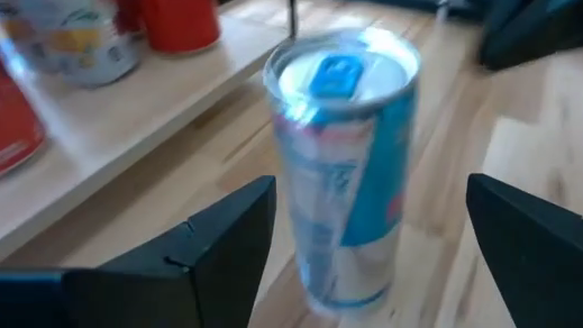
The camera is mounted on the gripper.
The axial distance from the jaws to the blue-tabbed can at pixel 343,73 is 0.9 inches.
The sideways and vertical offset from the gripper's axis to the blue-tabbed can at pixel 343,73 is 0.4 inches left and 1.2 inches up.
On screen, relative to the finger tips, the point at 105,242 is lower.
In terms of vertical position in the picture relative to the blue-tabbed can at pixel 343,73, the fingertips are further down.
